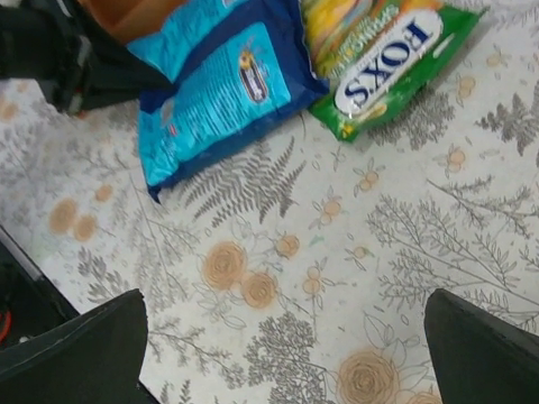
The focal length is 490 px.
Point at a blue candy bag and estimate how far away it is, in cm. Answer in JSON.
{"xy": [228, 45], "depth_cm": 39.7}
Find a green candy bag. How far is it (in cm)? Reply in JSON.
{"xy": [386, 34], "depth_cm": 36.3}
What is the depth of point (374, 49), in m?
0.36
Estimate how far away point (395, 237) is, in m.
0.33
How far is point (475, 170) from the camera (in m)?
0.33
